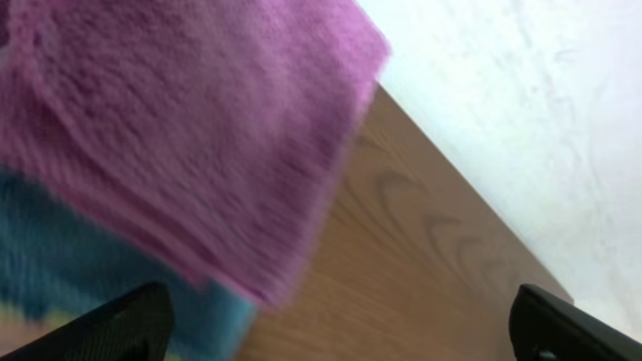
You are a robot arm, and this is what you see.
(1) How far should the hand move laterally to line up with the cloth at (53, 267)?
Solution: left by 14.4 cm
(2) If the end effector travels 4 cm straight along where it's pointed, does it stop short of the cloth at (53, 267)?
Solution: yep
